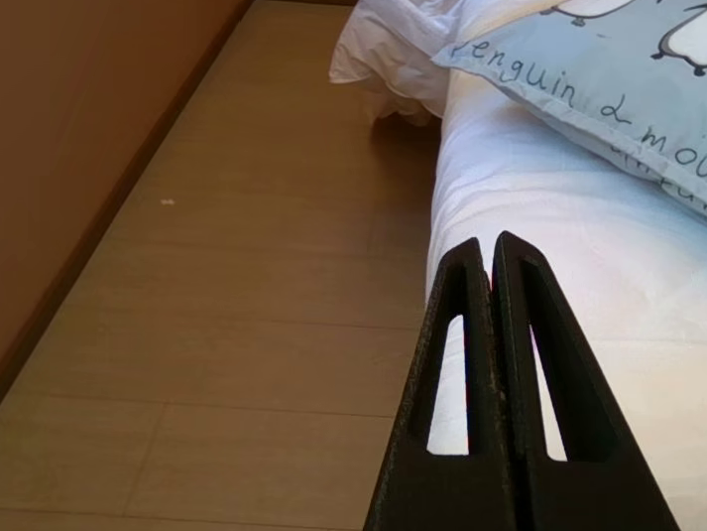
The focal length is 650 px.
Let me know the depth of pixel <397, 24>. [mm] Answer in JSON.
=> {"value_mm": 1111}
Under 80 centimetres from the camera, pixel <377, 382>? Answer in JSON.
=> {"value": false}
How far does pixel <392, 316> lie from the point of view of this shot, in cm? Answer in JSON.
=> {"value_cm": 123.9}
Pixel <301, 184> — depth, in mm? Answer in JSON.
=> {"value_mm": 1566}
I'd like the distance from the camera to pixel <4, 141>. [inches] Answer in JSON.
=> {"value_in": 44.8}
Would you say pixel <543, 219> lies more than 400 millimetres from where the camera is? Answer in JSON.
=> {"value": true}
